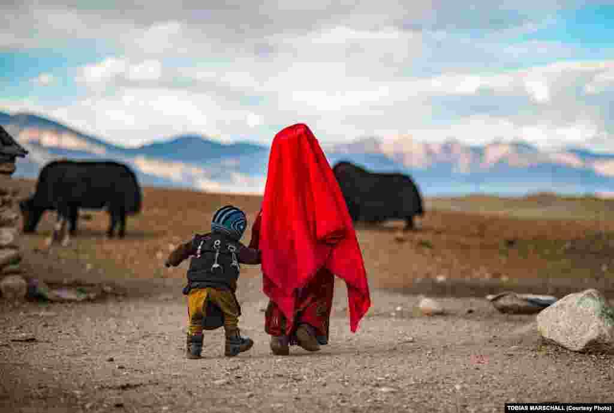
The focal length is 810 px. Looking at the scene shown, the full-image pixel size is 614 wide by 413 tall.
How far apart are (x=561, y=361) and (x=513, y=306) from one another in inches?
160

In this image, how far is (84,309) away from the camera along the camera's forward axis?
12.2 m

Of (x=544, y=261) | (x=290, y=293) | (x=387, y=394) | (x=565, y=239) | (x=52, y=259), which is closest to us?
(x=387, y=394)

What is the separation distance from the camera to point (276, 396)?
6336 mm

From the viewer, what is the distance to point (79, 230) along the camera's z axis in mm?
22391

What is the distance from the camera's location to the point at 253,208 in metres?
29.1

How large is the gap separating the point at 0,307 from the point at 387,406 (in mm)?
7896

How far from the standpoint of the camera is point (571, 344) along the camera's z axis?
8461 mm

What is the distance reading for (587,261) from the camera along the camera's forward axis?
67.5ft

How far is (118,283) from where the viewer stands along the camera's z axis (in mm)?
15328

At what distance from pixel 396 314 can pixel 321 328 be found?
14.3 feet

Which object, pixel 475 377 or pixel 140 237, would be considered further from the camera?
pixel 140 237

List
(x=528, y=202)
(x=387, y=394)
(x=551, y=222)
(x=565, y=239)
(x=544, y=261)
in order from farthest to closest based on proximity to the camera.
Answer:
1. (x=528, y=202)
2. (x=551, y=222)
3. (x=565, y=239)
4. (x=544, y=261)
5. (x=387, y=394)

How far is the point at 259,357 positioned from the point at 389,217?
17.1m

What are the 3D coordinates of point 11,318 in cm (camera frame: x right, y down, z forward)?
(-399, 151, 1099)

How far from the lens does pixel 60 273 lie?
51.9ft

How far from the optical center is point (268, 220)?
8109 mm

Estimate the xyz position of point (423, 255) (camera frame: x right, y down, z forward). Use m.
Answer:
(2.77, 1.16, 19.45)

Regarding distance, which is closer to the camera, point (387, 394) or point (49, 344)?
point (387, 394)

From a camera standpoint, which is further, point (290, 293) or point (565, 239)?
point (565, 239)

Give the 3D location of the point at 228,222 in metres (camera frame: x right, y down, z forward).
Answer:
(-0.76, 0.15, 7.82)

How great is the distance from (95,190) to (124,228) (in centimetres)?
120

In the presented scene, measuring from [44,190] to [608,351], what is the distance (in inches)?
639
